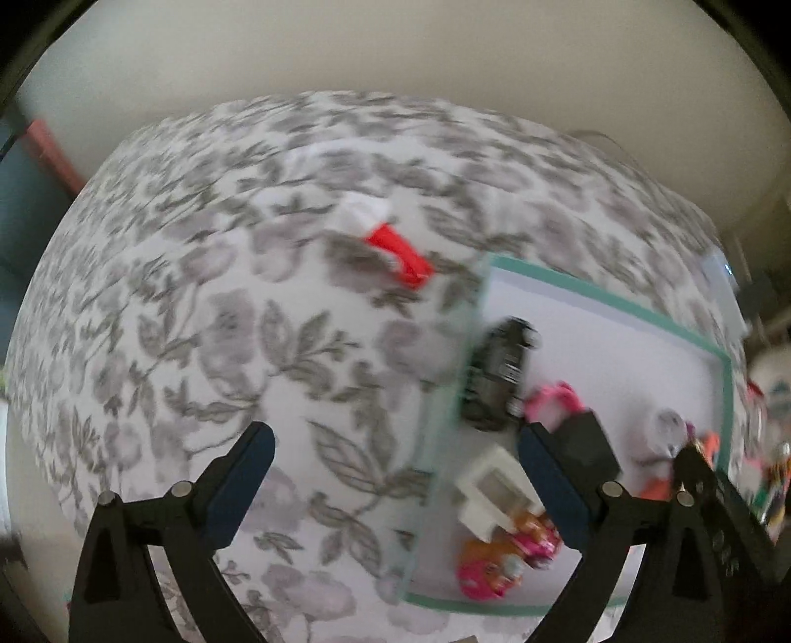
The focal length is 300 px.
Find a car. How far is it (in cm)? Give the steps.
Pixel: (497, 376)
Opposite edges: (468, 367), (522, 379)
Size in pixels = √((522 - 468)² + (379 - 367)²) = 55 px
Physical size ≈ 3.2 cm
Distance = focal length × physical size / size in pixels = 300 × 3.2 / 55 = 17.5 cm
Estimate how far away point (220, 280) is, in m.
0.234
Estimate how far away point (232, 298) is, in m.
0.227
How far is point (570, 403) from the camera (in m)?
0.181
